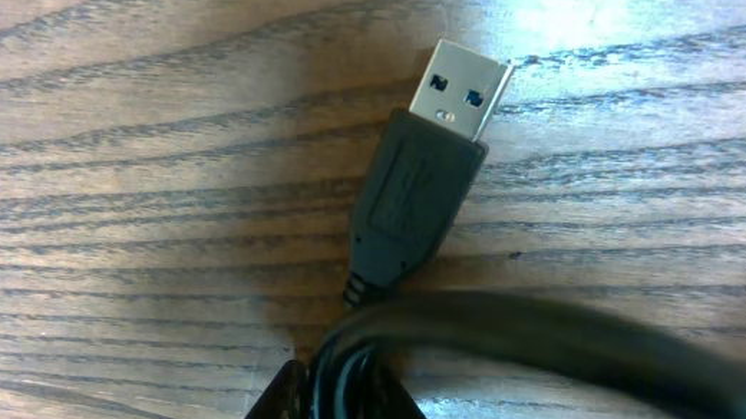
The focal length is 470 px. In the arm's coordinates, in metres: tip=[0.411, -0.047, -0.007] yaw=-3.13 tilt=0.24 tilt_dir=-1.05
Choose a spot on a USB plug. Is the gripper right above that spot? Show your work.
USB plug: at (431, 154)
Going straight down, the gripper lands at: (339, 386)
Gap right in the picture ≈ 0.016 m
Gap up in the picture ≈ 0.048 m
Picture right, in the arm's axes = (cos(yaw), sin(yaw)) = (cos(-3.13), sin(-3.13)) = (-1.000, -0.012)
Picture up, in the arm's axes = (-sin(yaw), cos(yaw)) = (0.012, -1.000)
Move = gap right × picture right + gap up × picture up = 0.016 × (-1.000, -0.012) + 0.048 × (0.012, -1.000) = (-0.015, -0.048) m
New position = tip + move = (0.411, -0.047) + (-0.015, -0.048) = (0.396, -0.095) m
Length of the move = √((-0.015)² + (-0.048)²) = 0.050 m
Lined up (within 0.02 m)? 0.050 ≥ 0.02, so no
